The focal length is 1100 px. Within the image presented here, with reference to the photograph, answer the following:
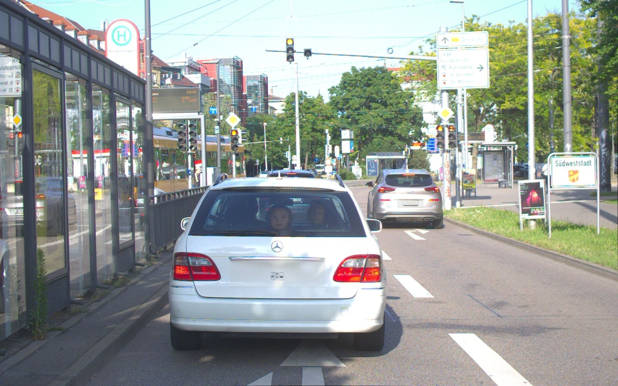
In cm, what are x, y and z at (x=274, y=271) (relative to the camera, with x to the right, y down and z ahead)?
(-24, 61, 820)

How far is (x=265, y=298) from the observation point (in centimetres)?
813

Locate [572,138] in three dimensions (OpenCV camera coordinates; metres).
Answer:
(16.89, -3.21, 70.02)

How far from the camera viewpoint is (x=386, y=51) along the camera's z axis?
3813cm

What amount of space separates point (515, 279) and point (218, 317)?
8748mm

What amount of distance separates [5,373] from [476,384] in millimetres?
3352

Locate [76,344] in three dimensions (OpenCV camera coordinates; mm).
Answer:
(-1850, 1245, 8870)

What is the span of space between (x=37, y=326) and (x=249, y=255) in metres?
1.91

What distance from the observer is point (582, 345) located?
9.85m

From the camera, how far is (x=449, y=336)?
10460 mm

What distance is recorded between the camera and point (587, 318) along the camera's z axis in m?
11.7

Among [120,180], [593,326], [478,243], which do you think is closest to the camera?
[593,326]

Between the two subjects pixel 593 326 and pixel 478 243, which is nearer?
pixel 593 326

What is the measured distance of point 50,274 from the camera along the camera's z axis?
8.76 meters

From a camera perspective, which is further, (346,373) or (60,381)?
(346,373)

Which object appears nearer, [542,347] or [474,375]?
[474,375]

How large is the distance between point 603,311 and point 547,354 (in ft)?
10.3

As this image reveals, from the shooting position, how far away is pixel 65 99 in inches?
395

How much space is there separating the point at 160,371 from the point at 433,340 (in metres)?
2.84

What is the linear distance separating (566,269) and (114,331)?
10.0m

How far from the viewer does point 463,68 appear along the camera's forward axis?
37.8 meters

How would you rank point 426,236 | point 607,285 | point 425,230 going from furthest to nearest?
point 425,230
point 426,236
point 607,285

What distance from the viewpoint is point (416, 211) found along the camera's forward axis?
29315 mm
